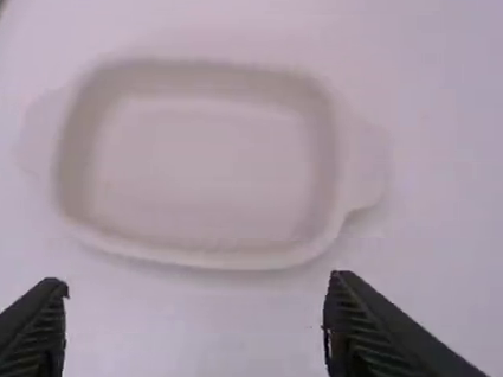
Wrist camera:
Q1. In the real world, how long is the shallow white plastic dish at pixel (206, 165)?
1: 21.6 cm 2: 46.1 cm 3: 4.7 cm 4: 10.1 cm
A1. 1: 21.6 cm

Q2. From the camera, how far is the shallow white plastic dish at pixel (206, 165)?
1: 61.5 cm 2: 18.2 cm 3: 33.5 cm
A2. 3: 33.5 cm

